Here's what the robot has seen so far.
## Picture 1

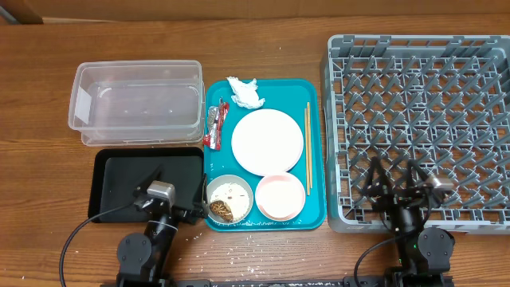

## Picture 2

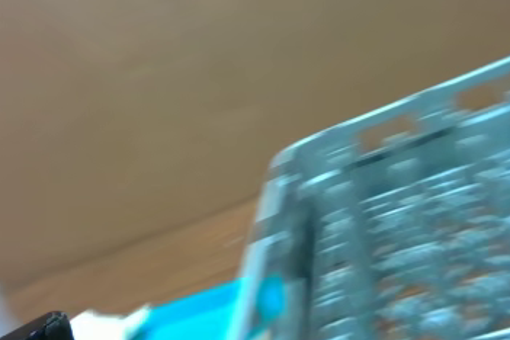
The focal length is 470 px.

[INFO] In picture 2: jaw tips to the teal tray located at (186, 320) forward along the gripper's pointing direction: 287 millimeters.
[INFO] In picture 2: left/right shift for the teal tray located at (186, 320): Left 112 millimeters.
